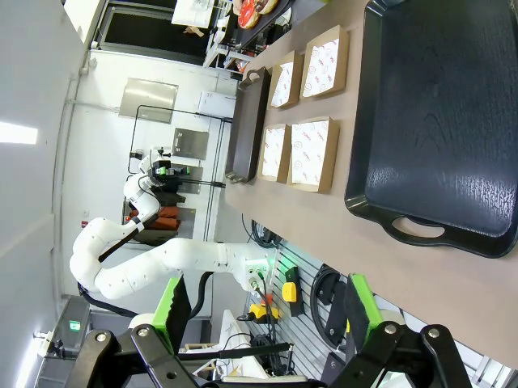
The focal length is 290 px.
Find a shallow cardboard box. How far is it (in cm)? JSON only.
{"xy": [337, 31], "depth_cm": 52.3}
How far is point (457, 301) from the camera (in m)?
0.276
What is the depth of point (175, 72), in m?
3.855
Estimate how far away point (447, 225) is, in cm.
30.2
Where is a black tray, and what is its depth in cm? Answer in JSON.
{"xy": [248, 86], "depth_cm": 106.3}
